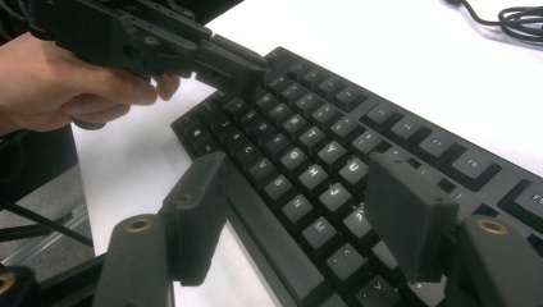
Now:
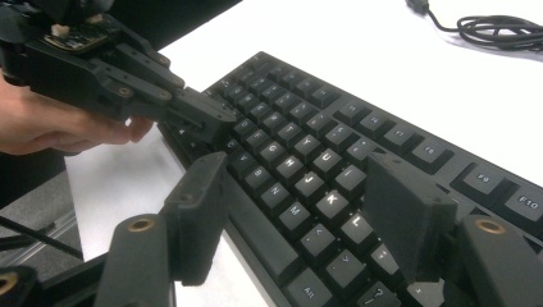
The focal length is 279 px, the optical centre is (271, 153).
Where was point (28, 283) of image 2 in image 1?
on the gripper
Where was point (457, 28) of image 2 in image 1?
[499, 21]
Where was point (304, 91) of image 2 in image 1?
[326, 91]
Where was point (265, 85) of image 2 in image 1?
[285, 84]
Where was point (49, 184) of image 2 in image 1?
[66, 175]
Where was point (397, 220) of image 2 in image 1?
on the gripper
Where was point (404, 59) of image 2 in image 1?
[435, 56]
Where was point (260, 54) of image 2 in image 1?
[279, 50]
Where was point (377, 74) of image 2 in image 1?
[405, 73]
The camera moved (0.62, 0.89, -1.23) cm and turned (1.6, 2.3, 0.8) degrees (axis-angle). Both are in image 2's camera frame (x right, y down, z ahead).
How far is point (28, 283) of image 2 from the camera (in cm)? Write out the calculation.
In image 1: it moves with the camera, so can't triangulate
Depth by eye ≈ 5.3 cm
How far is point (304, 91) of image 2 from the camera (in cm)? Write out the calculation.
In image 1: (326, 91)
Lens distortion: small
With the camera's turn undone = (326, 91) rotated by (-1.6, -2.3, -0.8) degrees = (313, 99)
Shift in x = 313 − 304 = 9 px, too small to triangulate
Depth by eye ≈ 21.7 cm
